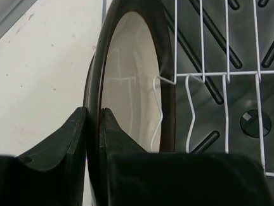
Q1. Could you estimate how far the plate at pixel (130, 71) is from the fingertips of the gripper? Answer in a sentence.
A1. The straight-line distance between the gripper tips and the plate at pixel (130, 71) is 7.4 centimetres.

